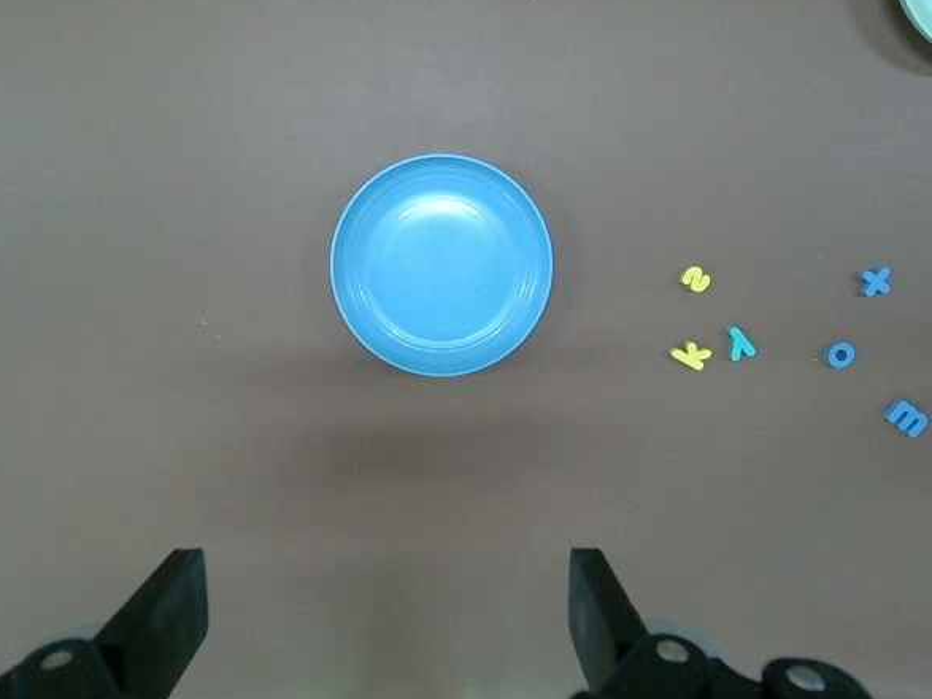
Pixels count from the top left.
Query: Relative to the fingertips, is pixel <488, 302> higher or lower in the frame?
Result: Higher
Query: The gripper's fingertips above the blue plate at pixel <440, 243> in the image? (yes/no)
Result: No
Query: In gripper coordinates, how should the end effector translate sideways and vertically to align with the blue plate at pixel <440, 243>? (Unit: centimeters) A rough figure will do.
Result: Right: 2 cm and up: 10 cm
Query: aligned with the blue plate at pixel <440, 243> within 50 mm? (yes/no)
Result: No
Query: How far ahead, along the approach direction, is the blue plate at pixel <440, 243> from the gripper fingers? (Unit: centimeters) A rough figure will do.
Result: 40 cm
